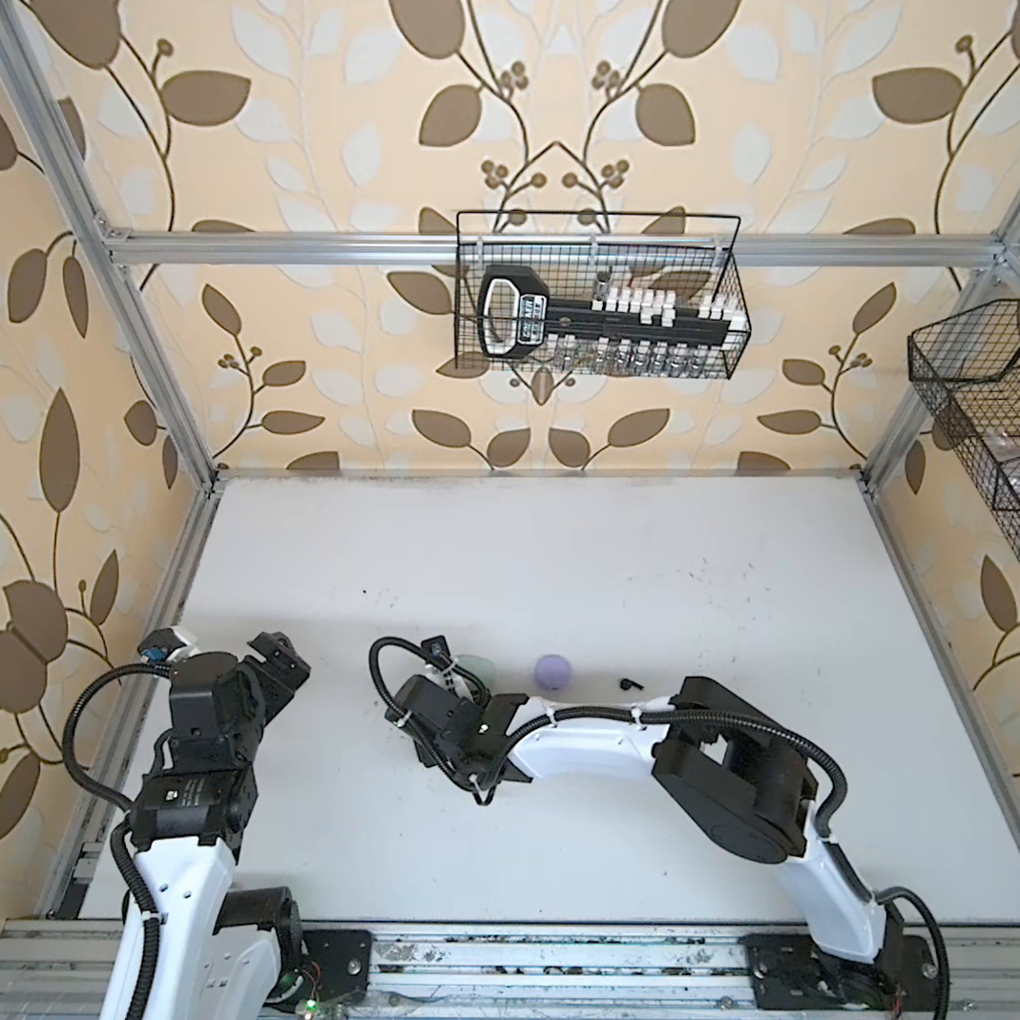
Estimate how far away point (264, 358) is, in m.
1.09
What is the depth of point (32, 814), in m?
0.82
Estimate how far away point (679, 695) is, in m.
0.56
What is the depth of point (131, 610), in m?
1.05
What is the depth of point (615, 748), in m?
0.57
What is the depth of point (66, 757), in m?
0.65
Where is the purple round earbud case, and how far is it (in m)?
(551, 672), 0.973 m
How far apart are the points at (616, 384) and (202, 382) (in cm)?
66.6
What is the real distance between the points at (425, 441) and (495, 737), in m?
0.66
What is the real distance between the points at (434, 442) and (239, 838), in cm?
77.3
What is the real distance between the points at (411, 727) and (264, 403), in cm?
67.3
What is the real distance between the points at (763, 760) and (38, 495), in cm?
84.6
